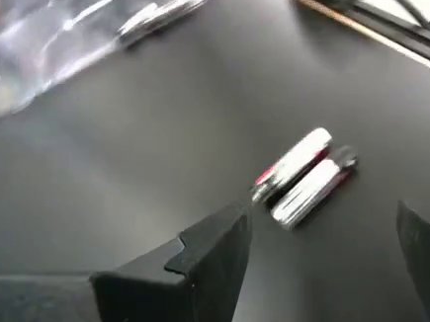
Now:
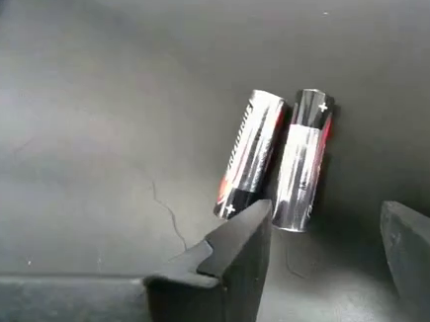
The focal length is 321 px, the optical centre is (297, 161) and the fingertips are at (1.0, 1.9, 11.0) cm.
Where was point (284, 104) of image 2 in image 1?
[328, 146]
